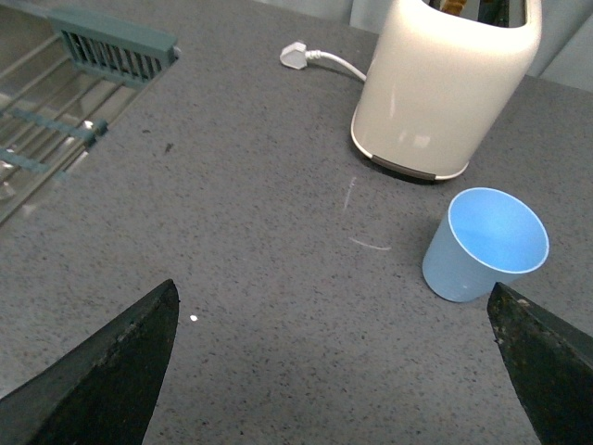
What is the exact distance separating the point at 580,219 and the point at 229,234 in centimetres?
38.4

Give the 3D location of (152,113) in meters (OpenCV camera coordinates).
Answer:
(-0.172, -0.137, 0.441)

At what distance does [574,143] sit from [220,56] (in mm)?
494

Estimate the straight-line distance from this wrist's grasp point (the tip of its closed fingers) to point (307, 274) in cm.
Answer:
23.5

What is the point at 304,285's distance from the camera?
0.329 meters

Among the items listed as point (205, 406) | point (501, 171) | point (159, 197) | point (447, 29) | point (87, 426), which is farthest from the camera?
point (501, 171)

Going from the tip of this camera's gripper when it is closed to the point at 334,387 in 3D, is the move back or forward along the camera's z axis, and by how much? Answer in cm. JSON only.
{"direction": "forward", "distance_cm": 18.1}

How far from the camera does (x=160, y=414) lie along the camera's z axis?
26.0 cm

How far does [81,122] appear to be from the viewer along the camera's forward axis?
1.592 feet

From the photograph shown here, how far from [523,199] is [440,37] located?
0.732 feet

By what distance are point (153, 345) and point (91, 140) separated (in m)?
0.424

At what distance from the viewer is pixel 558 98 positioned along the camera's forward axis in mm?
540

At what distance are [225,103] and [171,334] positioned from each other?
41.4cm

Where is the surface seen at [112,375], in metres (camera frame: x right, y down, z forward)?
(-0.035, 0.028, 0.071)

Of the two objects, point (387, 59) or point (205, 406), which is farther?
point (387, 59)

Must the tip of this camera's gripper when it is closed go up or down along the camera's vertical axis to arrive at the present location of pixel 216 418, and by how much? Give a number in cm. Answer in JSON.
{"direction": "down", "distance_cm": 11.8}

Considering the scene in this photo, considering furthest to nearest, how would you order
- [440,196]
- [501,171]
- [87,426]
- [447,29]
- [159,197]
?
[501,171] > [440,196] > [159,197] > [447,29] > [87,426]

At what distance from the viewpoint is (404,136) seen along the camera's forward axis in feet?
1.213

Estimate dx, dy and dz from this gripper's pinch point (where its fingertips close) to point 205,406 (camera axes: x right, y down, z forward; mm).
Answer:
(-76, 111, 165)

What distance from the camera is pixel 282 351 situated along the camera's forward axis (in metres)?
0.294

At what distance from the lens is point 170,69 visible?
19.52 inches

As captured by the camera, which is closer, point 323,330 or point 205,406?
point 205,406

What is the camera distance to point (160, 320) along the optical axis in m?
0.088

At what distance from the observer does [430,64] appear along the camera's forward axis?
31.0cm

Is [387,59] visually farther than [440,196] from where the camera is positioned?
No

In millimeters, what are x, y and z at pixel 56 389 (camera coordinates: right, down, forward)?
(-41, 28, 62)

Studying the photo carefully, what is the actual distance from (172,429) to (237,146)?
0.942 feet
